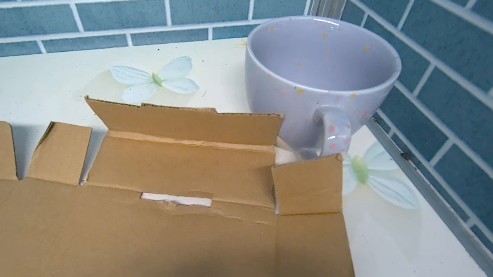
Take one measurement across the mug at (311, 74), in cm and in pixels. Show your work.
True size ≈ 11.5 cm
Opposite edges: (251, 31), (369, 117)
Size in the image = √((369 - 251)² + (117 - 31)²) = 146 px
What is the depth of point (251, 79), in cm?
20.5
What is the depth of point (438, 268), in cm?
18.2
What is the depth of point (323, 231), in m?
0.19
